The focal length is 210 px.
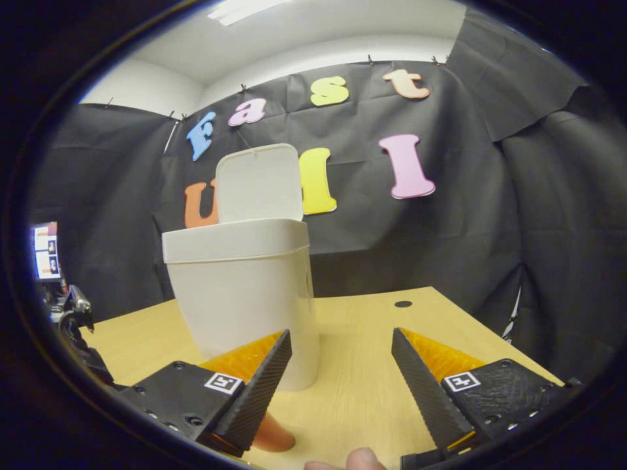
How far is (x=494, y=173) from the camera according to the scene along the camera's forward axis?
21.29 inches

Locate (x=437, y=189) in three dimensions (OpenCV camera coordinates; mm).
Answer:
(440, -193, 639)

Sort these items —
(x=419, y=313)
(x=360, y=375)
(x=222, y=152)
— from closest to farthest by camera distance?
(x=360, y=375) < (x=419, y=313) < (x=222, y=152)

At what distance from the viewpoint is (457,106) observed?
575 millimetres

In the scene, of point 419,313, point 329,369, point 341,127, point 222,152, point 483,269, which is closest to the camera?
point 329,369

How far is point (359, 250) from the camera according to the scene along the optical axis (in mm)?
734

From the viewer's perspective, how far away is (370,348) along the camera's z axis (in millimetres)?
354

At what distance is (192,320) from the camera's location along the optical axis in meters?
0.23

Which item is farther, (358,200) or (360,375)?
(358,200)

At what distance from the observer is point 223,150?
3.177 ft

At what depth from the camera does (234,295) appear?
0.22 m

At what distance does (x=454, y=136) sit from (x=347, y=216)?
58.9cm

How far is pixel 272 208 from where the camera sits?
0.42 metres

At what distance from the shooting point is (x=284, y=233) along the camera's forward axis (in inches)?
9.18

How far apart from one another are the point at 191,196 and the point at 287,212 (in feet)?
2.91

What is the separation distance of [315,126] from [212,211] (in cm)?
66.7

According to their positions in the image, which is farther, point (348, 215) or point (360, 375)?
point (348, 215)

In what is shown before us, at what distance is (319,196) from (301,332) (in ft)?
2.09

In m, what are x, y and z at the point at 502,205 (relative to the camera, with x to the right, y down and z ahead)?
(0.701, -0.140, 0.534)

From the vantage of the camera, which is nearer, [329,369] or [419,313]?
[329,369]

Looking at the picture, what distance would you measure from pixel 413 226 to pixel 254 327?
640 millimetres

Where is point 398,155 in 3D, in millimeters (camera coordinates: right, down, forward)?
(307, -344, 683)

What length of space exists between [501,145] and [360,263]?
822mm
